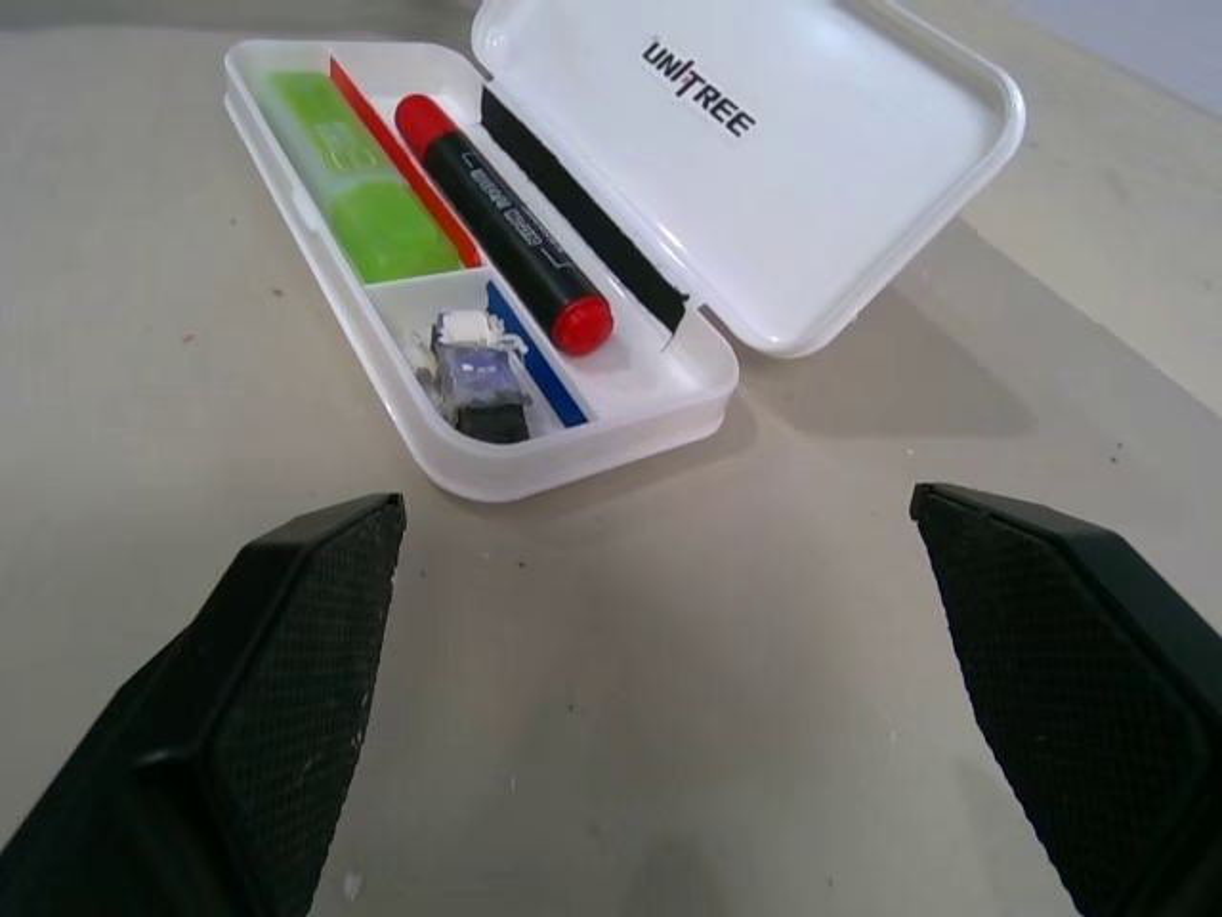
Looking at the red marker at pixel (566, 304), how wide is it? In mm, please.
Answer: 18
Compute the depth of the green marker at pixel (379, 220) in camera coordinates. In mm, please.
Answer: 213
What distance is the red marker at pixel (566, 304) from the camera at? In mm, please.
Answer: 206
i need the depth for the case at pixel (808, 167)
In mm, please.
Answer: 227
